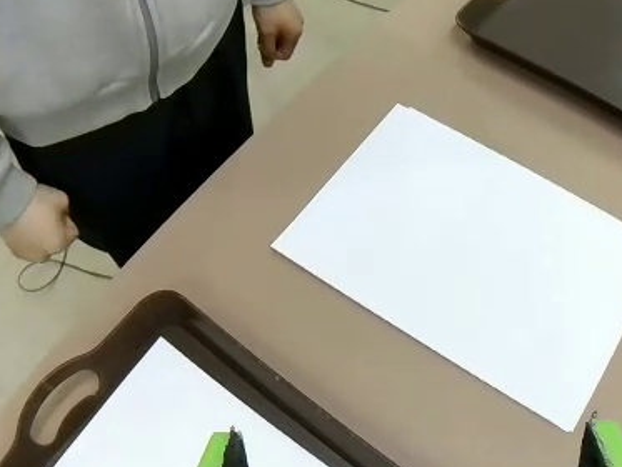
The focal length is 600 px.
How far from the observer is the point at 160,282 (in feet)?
1.812

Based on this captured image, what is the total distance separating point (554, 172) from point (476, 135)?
90 millimetres

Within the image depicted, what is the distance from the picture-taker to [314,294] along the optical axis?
531 mm

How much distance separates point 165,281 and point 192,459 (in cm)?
16.9

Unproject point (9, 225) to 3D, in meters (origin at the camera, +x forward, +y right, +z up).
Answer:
(0.612, -0.336, 0.013)

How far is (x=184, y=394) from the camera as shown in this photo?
1.620 feet

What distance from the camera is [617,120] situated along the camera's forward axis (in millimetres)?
601

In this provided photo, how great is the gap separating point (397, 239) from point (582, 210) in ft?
0.616

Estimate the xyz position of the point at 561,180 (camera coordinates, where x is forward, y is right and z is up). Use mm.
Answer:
(565, 249, 56)

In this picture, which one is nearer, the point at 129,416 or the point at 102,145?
the point at 129,416

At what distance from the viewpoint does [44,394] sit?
1.587 feet

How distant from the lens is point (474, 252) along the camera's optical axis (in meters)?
0.534

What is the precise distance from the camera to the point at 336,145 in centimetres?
61.2

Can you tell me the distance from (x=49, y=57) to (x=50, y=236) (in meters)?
0.204

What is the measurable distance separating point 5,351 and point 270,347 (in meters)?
1.388

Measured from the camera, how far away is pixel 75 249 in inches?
67.17

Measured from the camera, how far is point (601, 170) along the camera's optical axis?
0.568 m

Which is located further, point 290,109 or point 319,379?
point 290,109

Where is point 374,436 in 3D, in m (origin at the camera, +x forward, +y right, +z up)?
(0.462, 0.048, -0.163)

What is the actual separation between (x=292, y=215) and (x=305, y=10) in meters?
1.664

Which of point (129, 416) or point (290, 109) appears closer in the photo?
point (129, 416)
